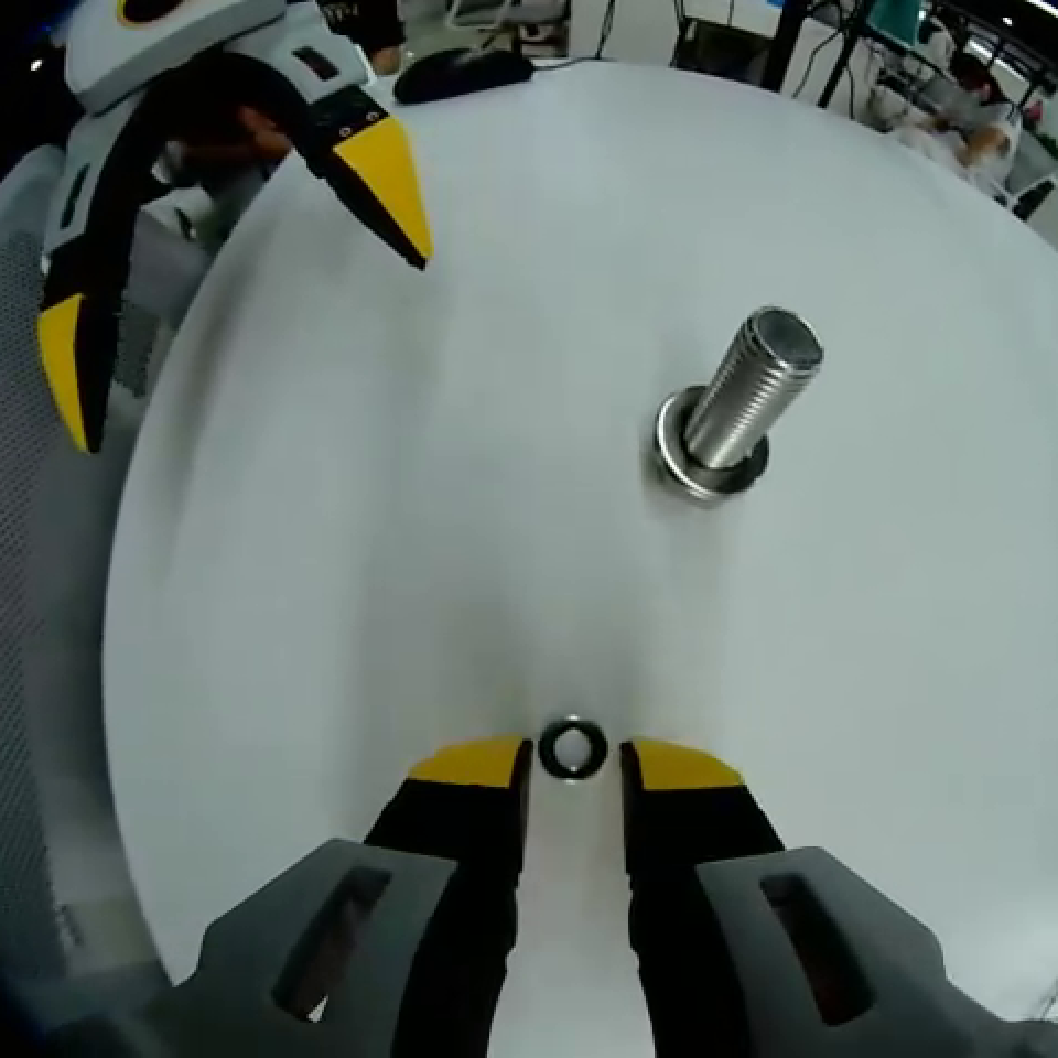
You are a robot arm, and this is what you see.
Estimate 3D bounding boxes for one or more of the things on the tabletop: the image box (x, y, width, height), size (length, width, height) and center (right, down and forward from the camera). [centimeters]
- silver metal bolt: [655, 306, 167, 199]; [3.4, 2.7, 6.6]; [4.9, -2.8, 11.0] cm

